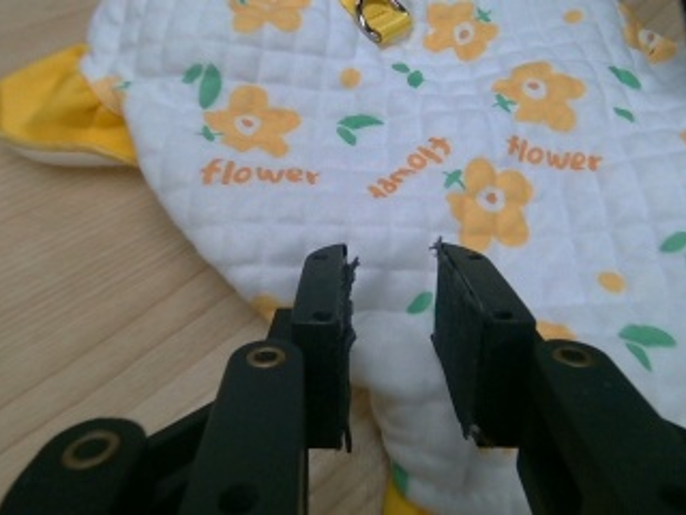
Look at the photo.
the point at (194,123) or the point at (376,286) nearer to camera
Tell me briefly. the point at (376,286)
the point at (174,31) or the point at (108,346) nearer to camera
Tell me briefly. the point at (108,346)
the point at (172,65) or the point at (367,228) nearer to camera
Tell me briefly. the point at (367,228)
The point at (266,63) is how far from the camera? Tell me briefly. Looks like 14.9 cm.
